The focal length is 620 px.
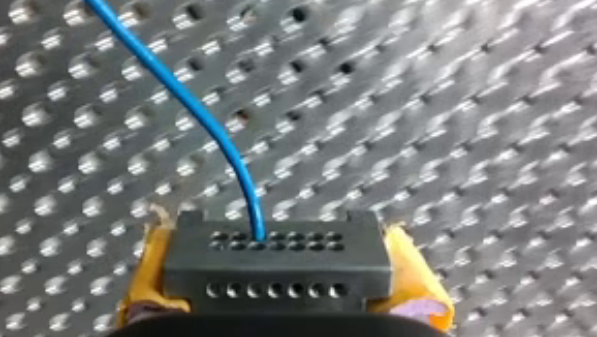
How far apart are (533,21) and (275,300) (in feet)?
0.566

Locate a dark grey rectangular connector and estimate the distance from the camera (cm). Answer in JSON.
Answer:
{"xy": [281, 257], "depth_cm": 11.5}

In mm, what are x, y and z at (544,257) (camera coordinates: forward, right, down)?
(280, 108, 39)

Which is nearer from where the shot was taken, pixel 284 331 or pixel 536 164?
pixel 284 331

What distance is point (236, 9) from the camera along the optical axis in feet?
0.754

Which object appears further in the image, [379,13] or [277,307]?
[379,13]

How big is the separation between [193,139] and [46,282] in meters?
0.098

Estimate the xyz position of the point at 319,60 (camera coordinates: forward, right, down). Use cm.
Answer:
(23.9, 0.8, -4.1)

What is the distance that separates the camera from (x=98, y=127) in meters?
0.247

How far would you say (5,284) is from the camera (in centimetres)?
27.7

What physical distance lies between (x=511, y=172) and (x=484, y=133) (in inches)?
0.87

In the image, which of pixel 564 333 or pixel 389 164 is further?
pixel 564 333

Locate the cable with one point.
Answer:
[168, 75]

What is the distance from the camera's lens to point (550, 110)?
9.90 inches

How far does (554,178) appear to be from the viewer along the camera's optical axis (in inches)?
10.40

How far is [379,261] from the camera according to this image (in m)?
0.115

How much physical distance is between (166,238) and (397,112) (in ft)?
0.475

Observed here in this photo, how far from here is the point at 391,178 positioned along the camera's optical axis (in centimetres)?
26.1

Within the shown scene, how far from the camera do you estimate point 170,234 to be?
0.125 meters
